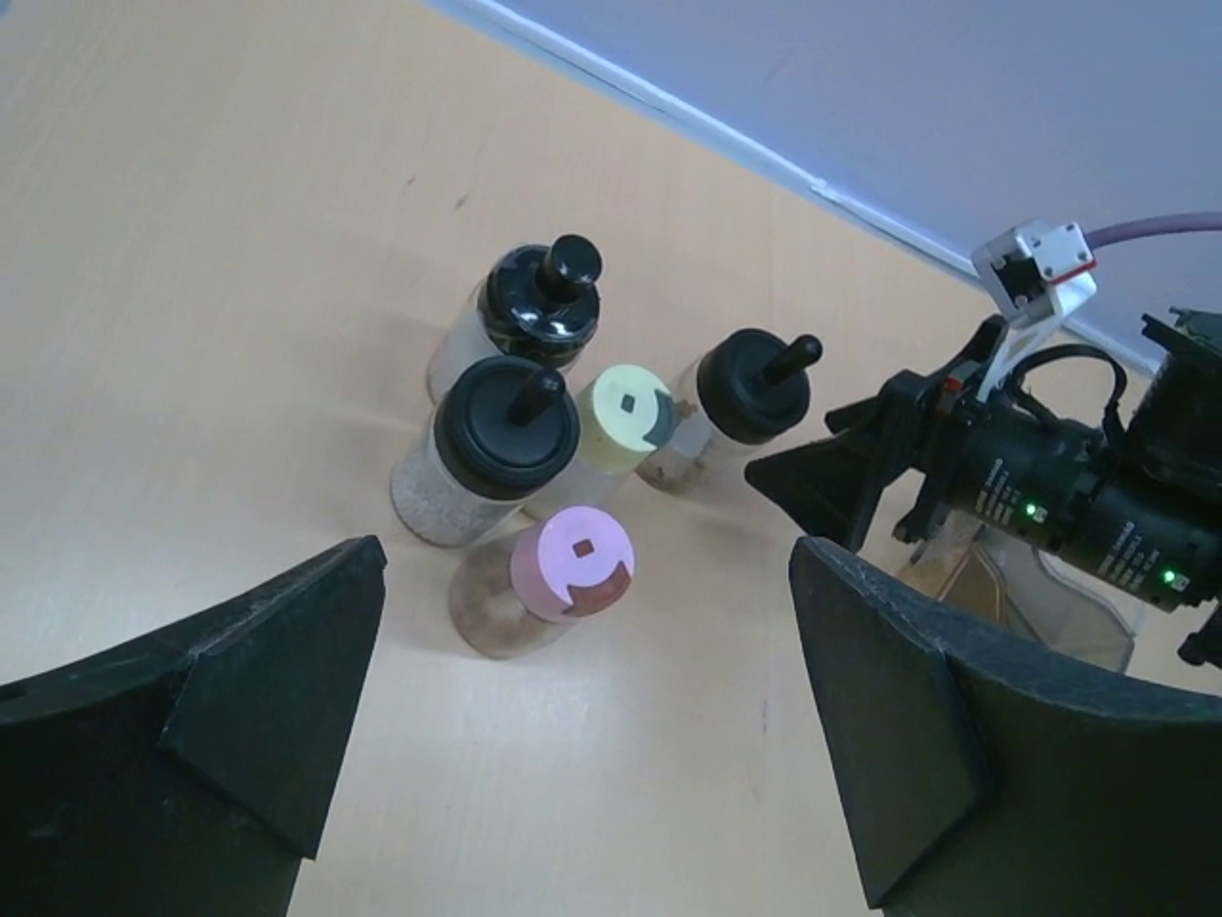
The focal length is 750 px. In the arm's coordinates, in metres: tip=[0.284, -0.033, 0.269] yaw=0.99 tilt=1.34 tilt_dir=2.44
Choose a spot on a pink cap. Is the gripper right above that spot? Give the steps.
Pink cap: at (575, 562)
Going straight down, the gripper lands at: (363, 701)
Gap right in the image: about 0.064 m
Gap up in the image: about 0.049 m
Image right, in the arm's axes = (cos(yaw), sin(yaw)) = (cos(0.99), sin(0.99)) = (0.549, 0.836)
Image up, in the arm's axes = (-sin(yaw), cos(yaw)) = (-0.836, 0.549)
Move = gap right * image right + gap up * image up = 0.064 * (0.549, 0.836) + 0.049 * (-0.836, 0.549) = (-0.006, 0.080) m
Goal = tip + move = (0.284, -0.033) + (-0.006, 0.080) = (0.278, 0.047) m
Length of the move = sqrt((-0.006)^2 + 0.080^2) = 0.080 m
Lined up (within 0.02 m)? 0.080 >= 0.02, so no
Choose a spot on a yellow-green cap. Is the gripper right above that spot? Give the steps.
Yellow-green cap: at (625, 409)
Going straight down, the gripper lands at: (363, 701)
Gap right in the image: about 0.087 m
Gap up in the image: about 0.126 m
Image right, in the arm's axes = (cos(yaw), sin(yaw)) = (cos(0.99), sin(0.99)) = (0.549, 0.836)
Image up, in the arm's axes = (-sin(yaw), cos(yaw)) = (-0.836, 0.549)
Move = gap right * image right + gap up * image up = 0.087 * (0.549, 0.836) + 0.126 * (-0.836, 0.549) = (-0.058, 0.142) m
Goal = tip + move = (0.284, -0.033) + (-0.058, 0.142) = (0.226, 0.109) m
Length of the move = sqrt((-0.058)^2 + 0.142^2) = 0.153 m
Lined up (within 0.02 m)? 0.153 >= 0.02, so no
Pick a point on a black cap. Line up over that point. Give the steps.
Black cap: at (753, 383)
Going straight down, the gripper lands at: (363, 701)
Gap right in the image: about 0.161 m
Gap up in the image: about 0.158 m
Image right, in the arm's axes = (cos(yaw), sin(yaw)) = (cos(0.99), sin(0.99)) = (0.549, 0.836)
Image up, in the arm's axes = (-sin(yaw), cos(yaw)) = (-0.836, 0.549)
Move = gap right * image right + gap up * image up = 0.161 * (0.549, 0.836) + 0.158 * (-0.836, 0.549) = (-0.044, 0.221) m
Goal = tip + move = (0.284, -0.033) + (-0.044, 0.221) = (0.240, 0.188) m
Length of the move = sqrt((-0.044)^2 + 0.221^2) = 0.225 m
Lined up already (within 0.02 m)? 0.225 >= 0.02, so no
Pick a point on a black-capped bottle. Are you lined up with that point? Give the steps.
Black-capped bottle: at (531, 310)
Going straight down, the gripper lands at: (363, 701)
Gap right in the image: about 0.034 m
Gap up in the image: about 0.161 m
Image right, in the arm's axes = (cos(yaw), sin(yaw)) = (cos(0.99), sin(0.99)) = (0.549, 0.836)
Image up, in the arm's axes = (-sin(yaw), cos(yaw)) = (-0.836, 0.549)
Move = gap right * image right + gap up * image up = 0.034 * (0.549, 0.836) + 0.161 * (-0.836, 0.549) = (-0.116, 0.117) m
Goal = tip + move = (0.284, -0.033) + (-0.116, 0.117) = (0.168, 0.084) m
Length of the move = sqrt((-0.116)^2 + 0.117^2) = 0.165 m
Lined up (within 0.02 m)? 0.165 >= 0.02, so no
